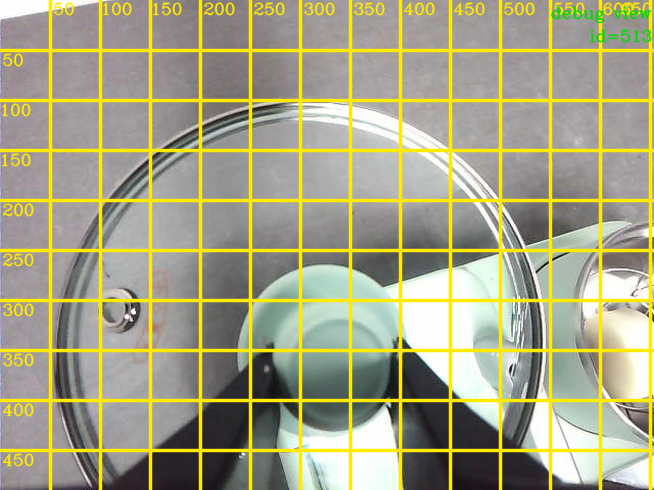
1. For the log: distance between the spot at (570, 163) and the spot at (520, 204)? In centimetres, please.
7.8 cm
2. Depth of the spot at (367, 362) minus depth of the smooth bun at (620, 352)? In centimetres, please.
-21.9 cm
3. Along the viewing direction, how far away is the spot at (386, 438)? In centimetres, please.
32.6 cm
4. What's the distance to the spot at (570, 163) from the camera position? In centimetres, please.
49.7 cm
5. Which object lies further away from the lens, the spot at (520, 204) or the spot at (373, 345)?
the spot at (520, 204)
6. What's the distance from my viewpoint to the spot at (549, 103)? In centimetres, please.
51.3 cm
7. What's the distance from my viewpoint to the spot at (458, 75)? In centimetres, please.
51.1 cm
